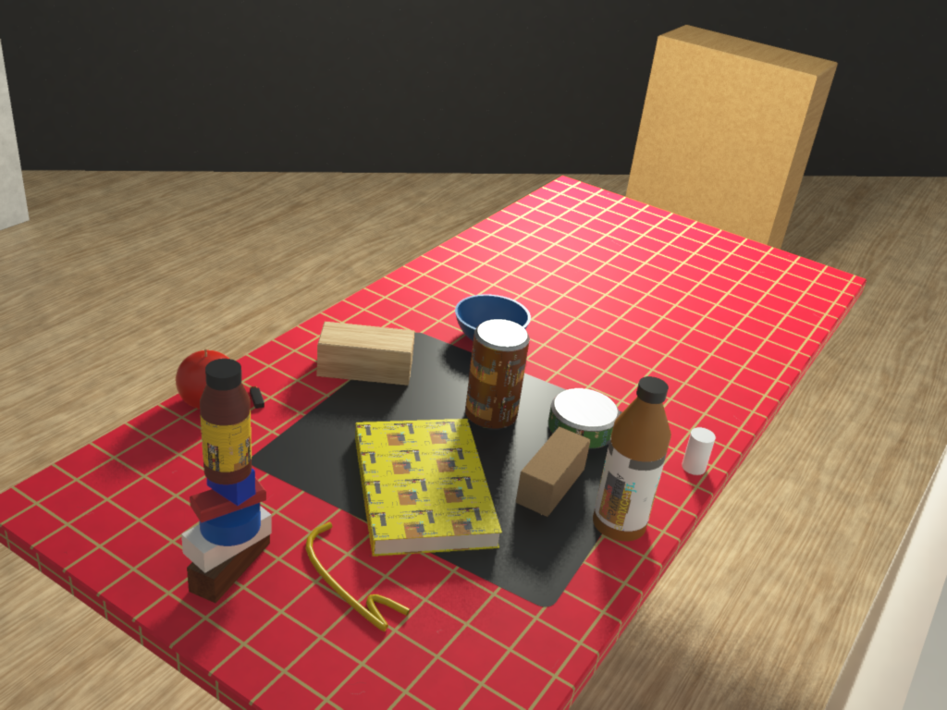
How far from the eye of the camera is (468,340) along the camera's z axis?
1.349 m

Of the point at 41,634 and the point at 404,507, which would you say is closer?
the point at 404,507

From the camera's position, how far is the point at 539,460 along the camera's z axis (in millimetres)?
1068

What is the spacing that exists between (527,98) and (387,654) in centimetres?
331.6

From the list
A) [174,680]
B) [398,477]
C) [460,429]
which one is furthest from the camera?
[174,680]

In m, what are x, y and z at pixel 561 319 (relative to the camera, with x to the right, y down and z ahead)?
(0.130, -0.052, 1.425)

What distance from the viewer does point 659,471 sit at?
100.1 centimetres

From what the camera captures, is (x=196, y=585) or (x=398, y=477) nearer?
(x=196, y=585)

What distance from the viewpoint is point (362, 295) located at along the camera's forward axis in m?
1.423

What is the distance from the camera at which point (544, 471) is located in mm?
1054

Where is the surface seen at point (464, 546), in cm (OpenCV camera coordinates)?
(-0.9, 19.9, 100.4)

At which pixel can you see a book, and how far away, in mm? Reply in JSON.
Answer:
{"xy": [424, 487], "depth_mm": 1046}

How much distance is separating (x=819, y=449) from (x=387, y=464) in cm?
190.4

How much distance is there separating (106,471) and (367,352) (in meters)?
0.339

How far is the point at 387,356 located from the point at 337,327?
82mm

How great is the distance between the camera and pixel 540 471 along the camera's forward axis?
1052mm

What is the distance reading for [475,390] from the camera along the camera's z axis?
1.159 m

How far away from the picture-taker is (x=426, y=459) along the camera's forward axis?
1087mm

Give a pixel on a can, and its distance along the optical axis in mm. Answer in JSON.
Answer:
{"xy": [497, 373], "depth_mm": 1133}
